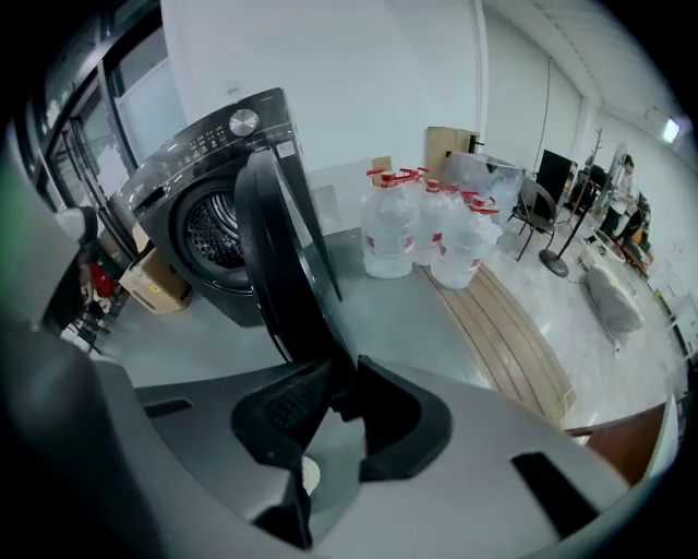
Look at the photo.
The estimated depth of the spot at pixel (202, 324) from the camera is 88.1 centimetres.
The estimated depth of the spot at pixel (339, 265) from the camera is 105.1 centimetres.
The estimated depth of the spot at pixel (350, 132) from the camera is 97.5 centimetres.
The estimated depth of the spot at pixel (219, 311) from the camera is 94.8 centimetres.
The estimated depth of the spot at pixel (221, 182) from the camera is 33.8 centimetres.
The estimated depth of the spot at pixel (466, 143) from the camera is 106.6 centimetres.
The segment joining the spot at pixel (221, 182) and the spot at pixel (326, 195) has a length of 84.7 centimetres.
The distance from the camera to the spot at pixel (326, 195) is 109.8 centimetres.
